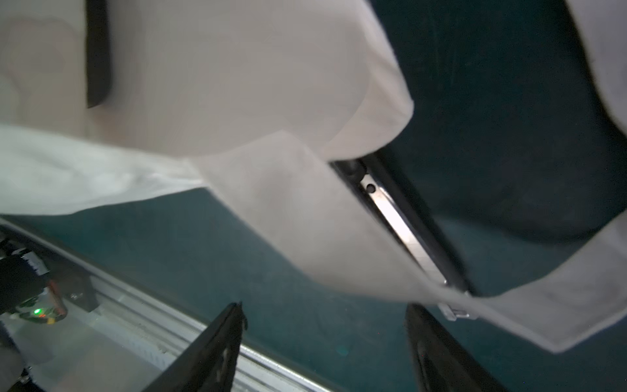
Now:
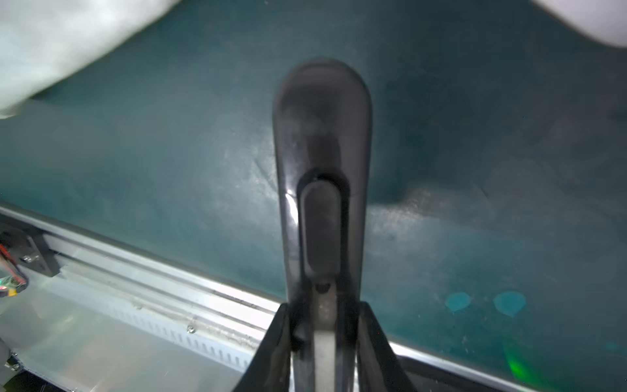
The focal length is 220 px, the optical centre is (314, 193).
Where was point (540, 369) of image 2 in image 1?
out of view
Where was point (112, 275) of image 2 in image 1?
[142, 319]
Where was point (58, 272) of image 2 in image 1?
[95, 308]
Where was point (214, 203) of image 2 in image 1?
[245, 283]
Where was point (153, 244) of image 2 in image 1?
[186, 302]
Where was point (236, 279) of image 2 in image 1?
[254, 343]
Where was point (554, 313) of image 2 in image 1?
out of view
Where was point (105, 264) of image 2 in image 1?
[138, 308]
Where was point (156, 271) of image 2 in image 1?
[183, 323]
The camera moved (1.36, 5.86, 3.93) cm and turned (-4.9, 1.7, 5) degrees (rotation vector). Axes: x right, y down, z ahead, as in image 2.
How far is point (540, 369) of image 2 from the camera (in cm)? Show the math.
In image 1: out of view, so can't triangulate
Depth by eye ≈ 14.9 cm
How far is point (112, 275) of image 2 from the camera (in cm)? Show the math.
In image 1: (142, 319)
Lens distortion: small, but non-square pixels can throw off triangulation
Depth by eye ≈ 25.1 cm
